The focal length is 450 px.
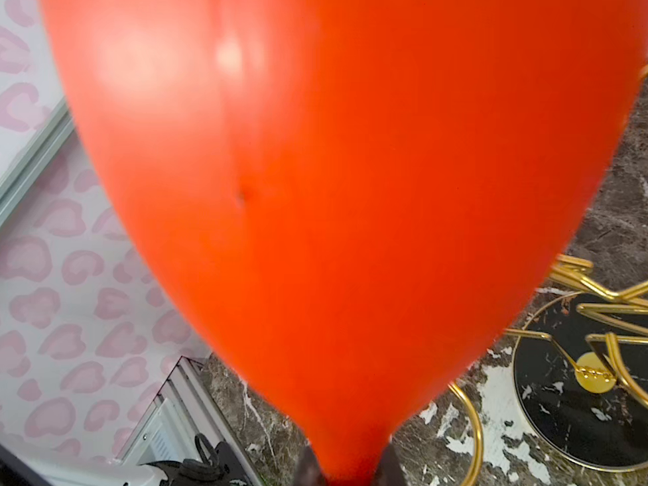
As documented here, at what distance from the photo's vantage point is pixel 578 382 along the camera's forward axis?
423 mm

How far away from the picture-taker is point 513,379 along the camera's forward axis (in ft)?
1.58

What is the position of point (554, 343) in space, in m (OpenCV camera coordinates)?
(0.236, 0.094, 0.449)

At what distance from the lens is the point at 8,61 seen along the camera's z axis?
1.949ft

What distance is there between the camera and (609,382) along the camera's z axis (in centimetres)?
40.6

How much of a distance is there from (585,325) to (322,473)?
0.44 metres

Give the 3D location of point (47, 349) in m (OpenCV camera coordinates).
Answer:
(-0.440, 0.157, 0.742)

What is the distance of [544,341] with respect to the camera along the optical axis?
45.7 centimetres

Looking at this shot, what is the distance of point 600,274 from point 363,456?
48.9 centimetres

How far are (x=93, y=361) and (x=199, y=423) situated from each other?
0.21 meters

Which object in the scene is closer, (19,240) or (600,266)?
(600,266)

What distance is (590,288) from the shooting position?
0.45m

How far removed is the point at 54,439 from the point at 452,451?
2.216ft

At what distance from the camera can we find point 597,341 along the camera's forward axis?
1.395 feet

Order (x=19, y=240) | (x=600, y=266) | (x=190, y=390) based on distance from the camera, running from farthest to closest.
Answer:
(x=190, y=390)
(x=19, y=240)
(x=600, y=266)

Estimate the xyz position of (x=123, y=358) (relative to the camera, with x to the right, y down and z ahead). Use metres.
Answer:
(-0.353, 0.188, 0.818)

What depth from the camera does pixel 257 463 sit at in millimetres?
652

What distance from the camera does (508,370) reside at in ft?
1.60

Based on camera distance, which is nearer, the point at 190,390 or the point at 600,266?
the point at 600,266

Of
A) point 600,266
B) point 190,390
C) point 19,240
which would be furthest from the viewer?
point 190,390

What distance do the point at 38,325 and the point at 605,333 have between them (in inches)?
30.53

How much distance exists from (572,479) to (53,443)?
0.80 meters
